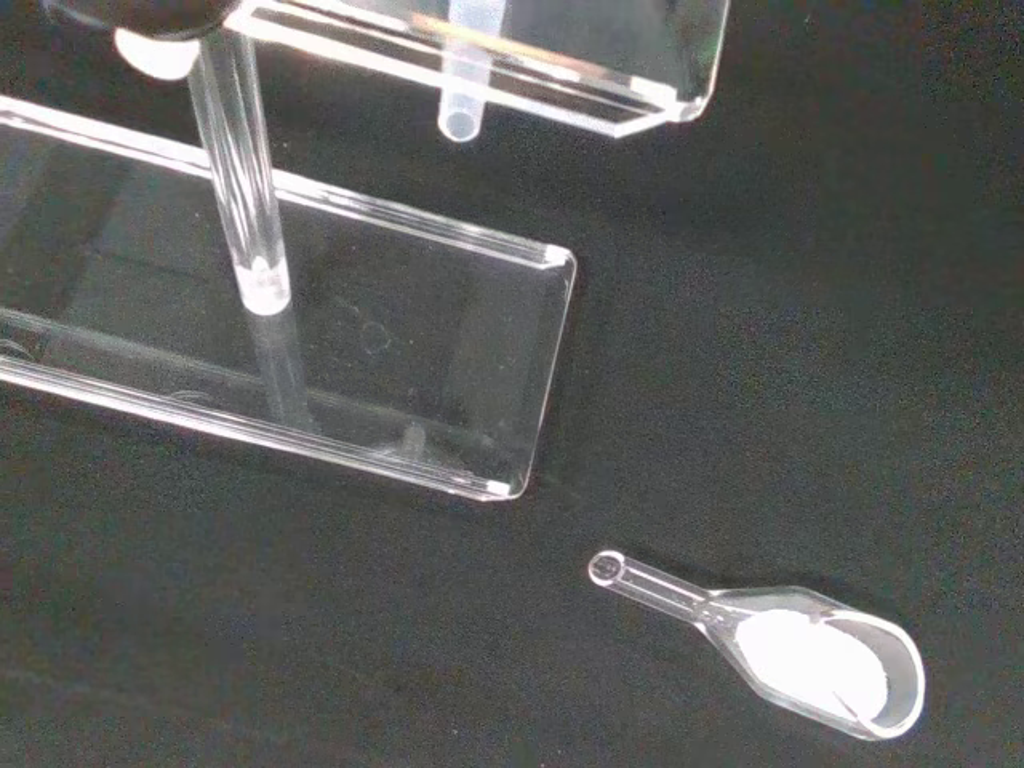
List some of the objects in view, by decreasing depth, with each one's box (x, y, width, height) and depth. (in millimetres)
- clear plastic tray: [0, 98, 576, 401], 334 mm
- clear plastic tube: [589, 550, 121, 79], 312 mm
- clear plastic scoop: [589, 550, 336, 191], 307 mm
- clear plastic tube: [438, 0, 68, 142], 224 mm
- clear plastic tube: [189, 30, 102, 285], 220 mm
- clear plastic tray: [226, 0, 504, 138], 156 mm

